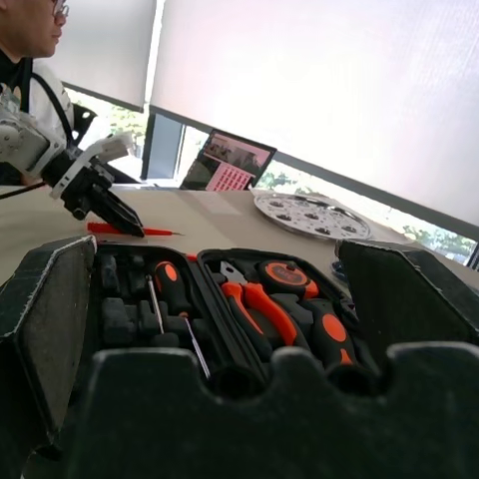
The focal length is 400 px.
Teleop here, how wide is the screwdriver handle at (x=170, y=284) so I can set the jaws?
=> 0.024 meters
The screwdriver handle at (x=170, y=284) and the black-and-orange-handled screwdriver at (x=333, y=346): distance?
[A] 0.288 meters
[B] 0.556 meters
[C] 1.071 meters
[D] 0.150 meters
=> D
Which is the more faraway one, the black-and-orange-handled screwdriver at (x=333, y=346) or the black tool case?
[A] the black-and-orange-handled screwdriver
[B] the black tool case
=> A
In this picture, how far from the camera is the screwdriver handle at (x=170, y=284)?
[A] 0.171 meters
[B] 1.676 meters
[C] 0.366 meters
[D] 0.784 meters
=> C
